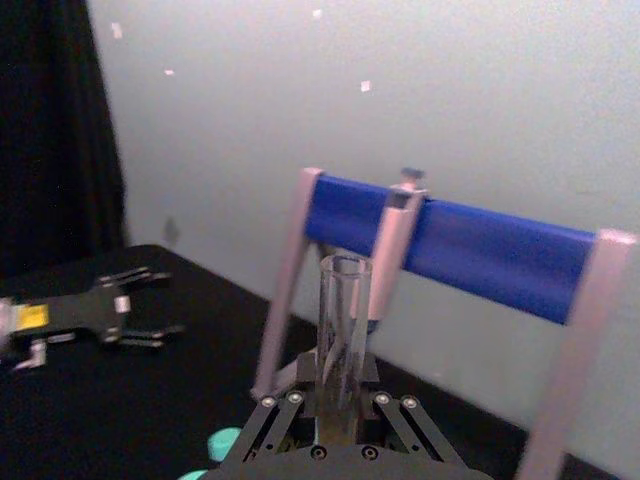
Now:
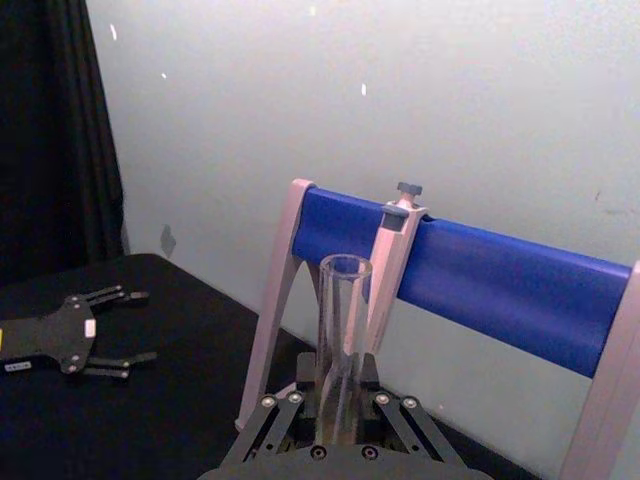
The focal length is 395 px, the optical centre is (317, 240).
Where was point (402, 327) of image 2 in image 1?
[401, 303]
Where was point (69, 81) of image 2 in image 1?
[72, 77]
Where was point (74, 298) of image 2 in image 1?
[105, 278]
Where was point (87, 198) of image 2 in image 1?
[90, 191]
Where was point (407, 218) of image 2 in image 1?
[410, 198]
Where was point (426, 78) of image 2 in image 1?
[422, 76]
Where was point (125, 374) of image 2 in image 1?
[156, 344]
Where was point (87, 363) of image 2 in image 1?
[123, 334]
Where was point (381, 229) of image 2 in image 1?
[386, 208]
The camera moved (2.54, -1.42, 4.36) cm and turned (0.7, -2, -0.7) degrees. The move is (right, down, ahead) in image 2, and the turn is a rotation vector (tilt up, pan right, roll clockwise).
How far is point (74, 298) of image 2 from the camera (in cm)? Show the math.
In image 1: (105, 278)
Lens distortion: small
With the camera's turn undone = (105, 278) rotated by (-0.7, 2, 0.7) degrees = (122, 280)
Shift in x = 122 - 74 = 48 px
Pixels from centre = 122 - 317 = -195 px
Depth = (focal length * move right - pixels from centre * move ahead) / shift = (395 * 2.54 - (-195) * 4.36) / 48 = (1003.3 - (-850.2)) / 48 = 1853.5 / 48 = 38.6 cm
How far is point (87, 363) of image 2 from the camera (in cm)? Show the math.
In image 1: (123, 334)
Lens distortion: small
With the camera's turn undone = (123, 334) rotated by (-0.7, 2, 0.7) degrees = (138, 335)
Shift in x = 138 - 87 = 51 px
Pixels from centre = 138 - 317 = -179 px
Depth = (focal length * move right - pixels from centre * move ahead) / shift = (395 * 2.54 - (-179) * 4.36) / 51 = (1003.3 - (-780.44)) / 51 = 1783.74 / 51 = 35.0 cm
